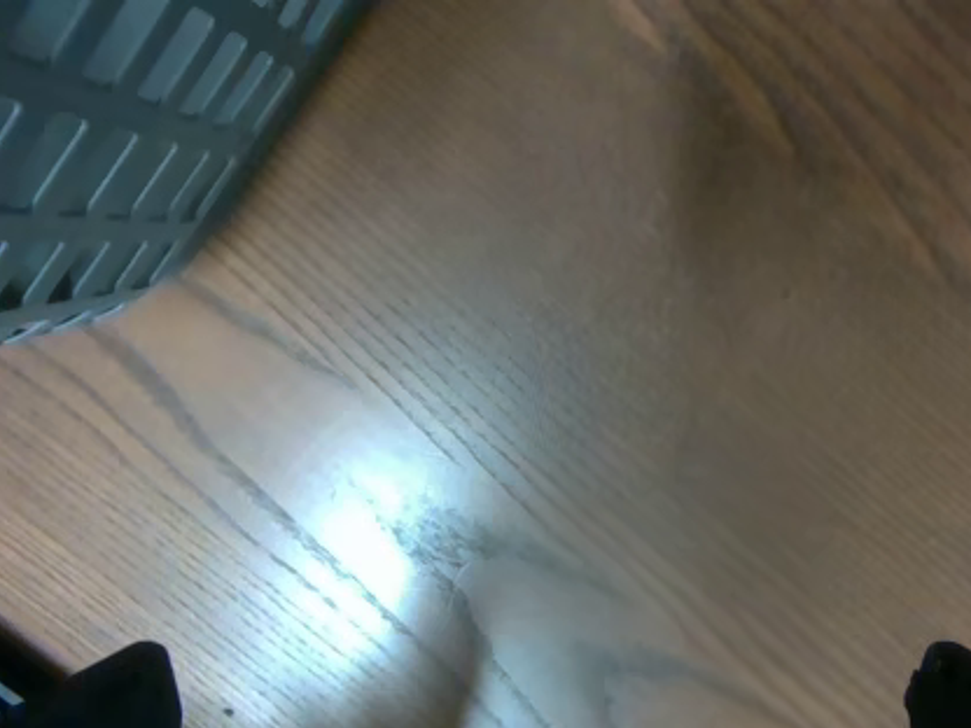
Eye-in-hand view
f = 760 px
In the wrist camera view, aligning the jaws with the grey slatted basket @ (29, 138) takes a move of 11.2 cm left and 5.5 cm up.
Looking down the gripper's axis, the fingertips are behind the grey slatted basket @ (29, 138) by 10.6 cm.
